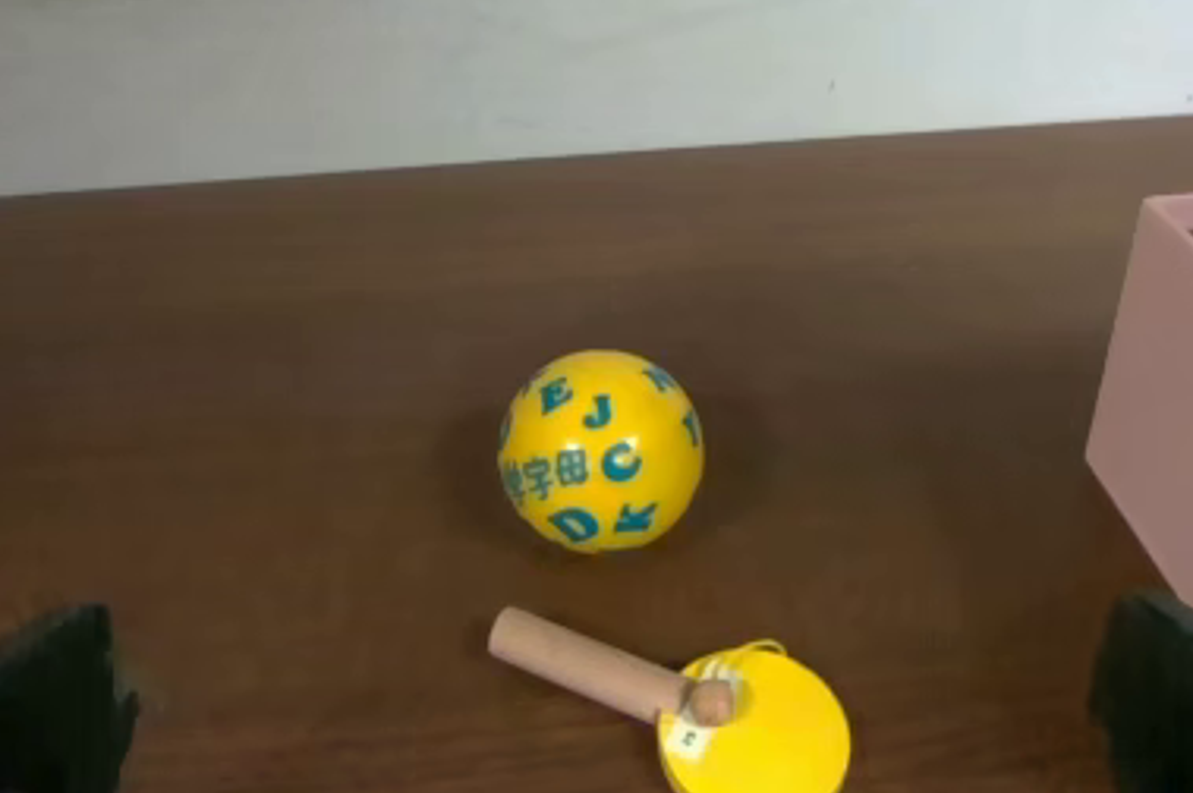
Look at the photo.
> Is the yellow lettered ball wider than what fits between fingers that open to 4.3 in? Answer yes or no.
no
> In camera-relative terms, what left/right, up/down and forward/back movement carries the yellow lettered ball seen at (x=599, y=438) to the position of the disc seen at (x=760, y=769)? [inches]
1.6 in right; 2.9 in down; 2.5 in back
